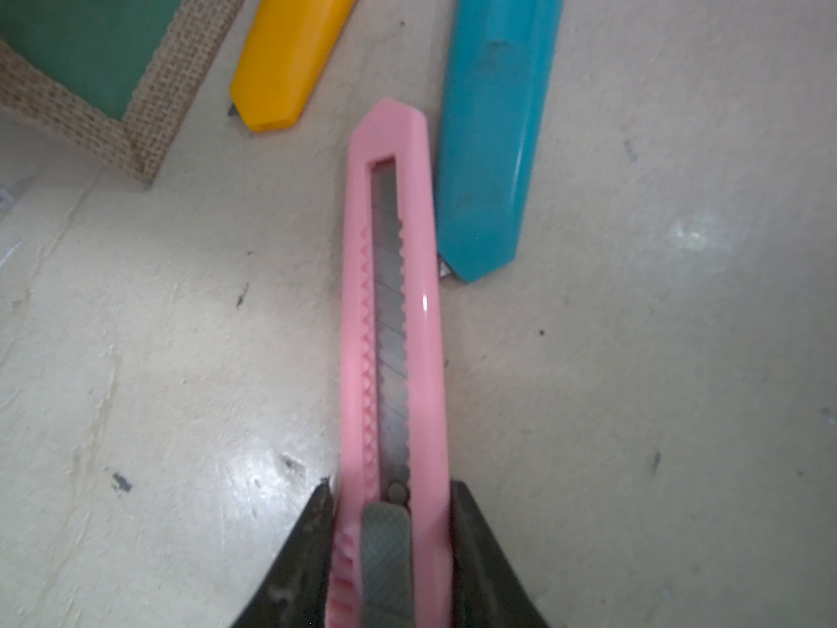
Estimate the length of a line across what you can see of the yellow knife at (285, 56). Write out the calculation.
Actual span: about 2.4 cm
Opposite edges: (246, 38), (321, 73)
Apparent span = sqrt((321 - 246)^2 + (73 - 38)^2) = 83 px
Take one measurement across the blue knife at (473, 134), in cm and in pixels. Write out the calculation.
Actual span: about 2.6 cm
Opposite edges: (439, 130), (536, 144)
Apparent span = sqrt((536 - 439)^2 + (144 - 130)^2) = 98 px
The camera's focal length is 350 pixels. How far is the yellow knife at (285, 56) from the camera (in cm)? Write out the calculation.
Distance = focal length * actual span / apparent span = 350 * 2.4 / 83 = 10.1 cm
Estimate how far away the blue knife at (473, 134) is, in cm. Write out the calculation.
Distance = focal length * actual span / apparent span = 350 * 2.6 / 98 = 9.3 cm
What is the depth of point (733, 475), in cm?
9.5
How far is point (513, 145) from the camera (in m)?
0.094
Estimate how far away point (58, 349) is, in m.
0.117
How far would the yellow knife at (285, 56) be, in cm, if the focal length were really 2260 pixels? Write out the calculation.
Distance = focal length * actual span / apparent span = 2260 * 2.4 / 83 = 65.3 cm
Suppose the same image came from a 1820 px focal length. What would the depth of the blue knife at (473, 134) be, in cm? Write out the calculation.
Distance = focal length * actual span / apparent span = 1820 * 2.6 / 98 = 48.3 cm
